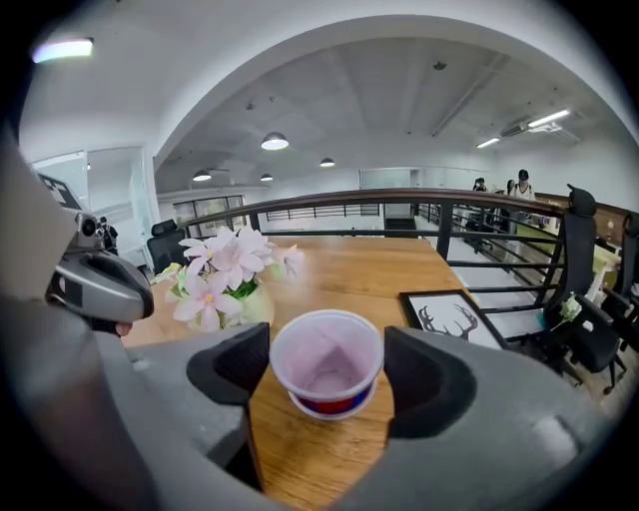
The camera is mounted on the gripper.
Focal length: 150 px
| foreground pick, the pale purple cup @ (327, 371) vs the spot at pixel (351, 111) | The pale purple cup @ (327, 371). |
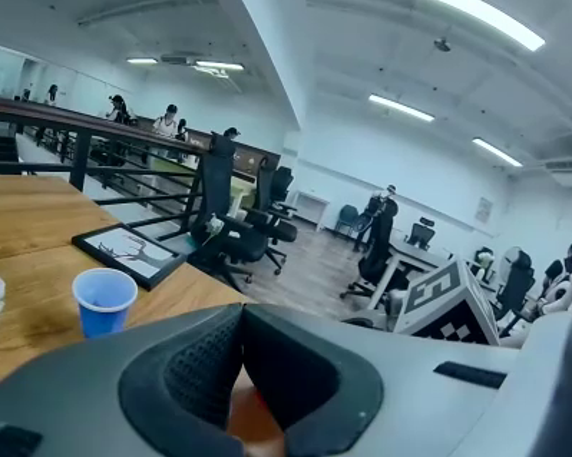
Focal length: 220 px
| foreground pick, the blue cup @ (103, 301) vs the spot at pixel (201, 383) | The spot at pixel (201, 383). |
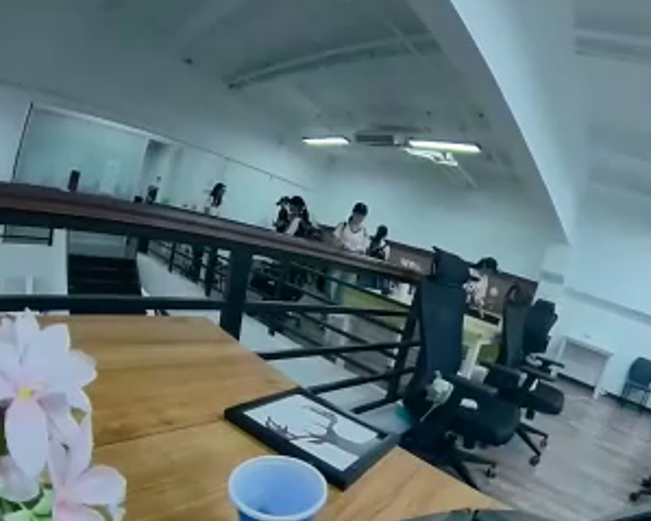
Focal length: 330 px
| foreground pick, the spot at pixel (190, 450) vs the spot at pixel (416, 105) | The spot at pixel (190, 450). |
